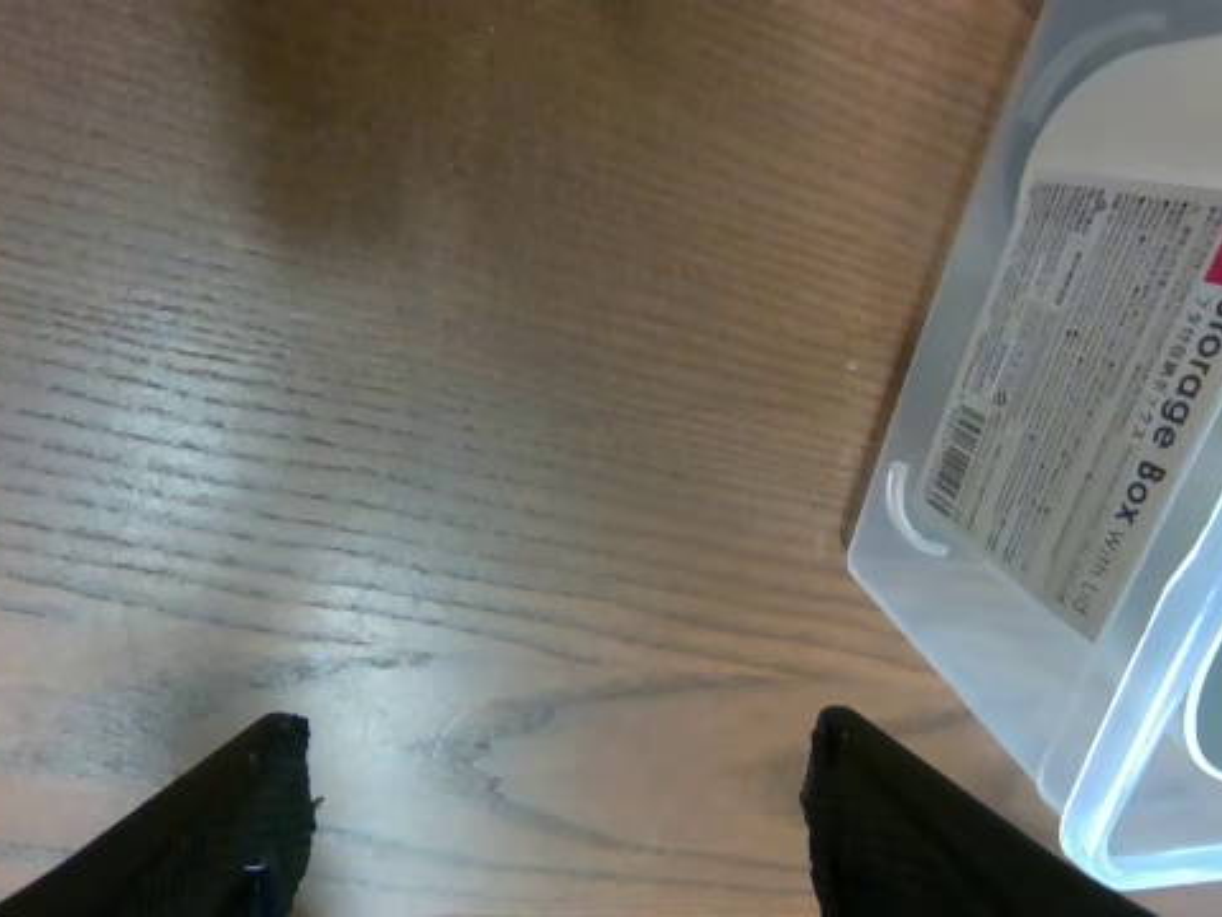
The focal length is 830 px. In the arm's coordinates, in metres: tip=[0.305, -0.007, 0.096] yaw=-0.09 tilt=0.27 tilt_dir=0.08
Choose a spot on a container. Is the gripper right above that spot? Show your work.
Container: pixel (1103, 538)
Where the gripper would land: (424, 427)
Error right in the picture ≈ 0.108 m
Error up in the picture ≈ 0.000 m
Picture right, in the arm's axes = (cos(yaw), sin(yaw)) = (cos(-0.09), sin(-0.09)) = (0.996, -0.090)
Picture up, in the arm's axes = (-sin(yaw), cos(yaw)) = (0.090, 0.996)
Move = error right × picture right + error up × picture up = 0.108 × (0.996, -0.090) + 0.000 × (0.090, 0.996) = (0.108, -0.010) m
New position = tip + move = (0.305, -0.007) + (0.108, -0.010) = (0.413, -0.017) m
Distance to move = √(0.108² + (-0.010)²) = 0.108 m
Lined up (within 0.02 m)? 0.108 ≥ 0.02, so no
